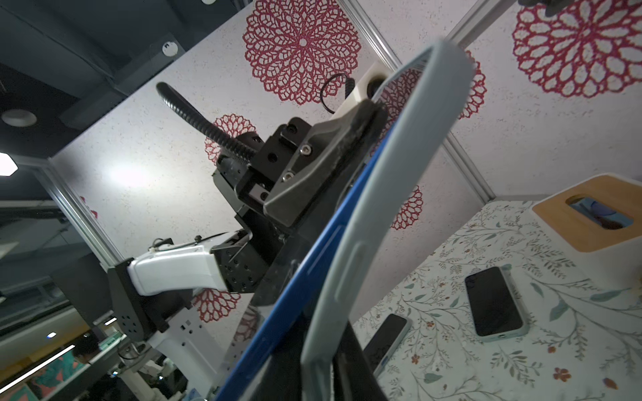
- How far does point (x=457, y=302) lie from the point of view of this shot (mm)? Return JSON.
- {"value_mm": 468}
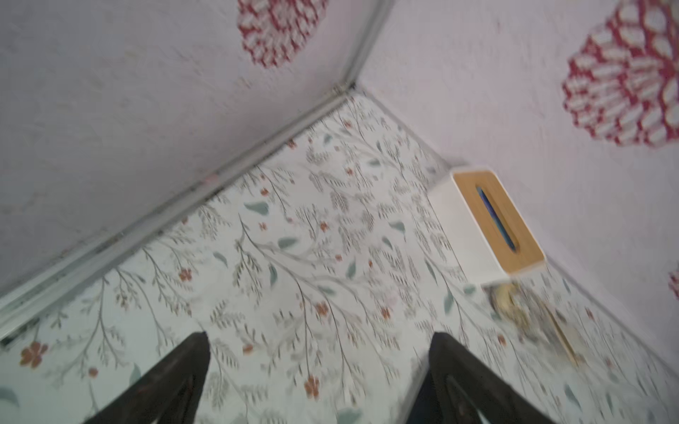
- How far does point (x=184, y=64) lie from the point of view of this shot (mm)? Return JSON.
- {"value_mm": 252}
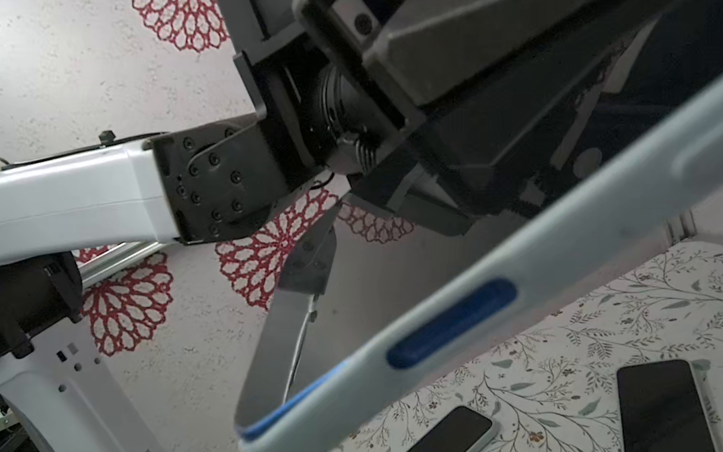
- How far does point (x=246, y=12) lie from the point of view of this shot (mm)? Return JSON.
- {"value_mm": 201}
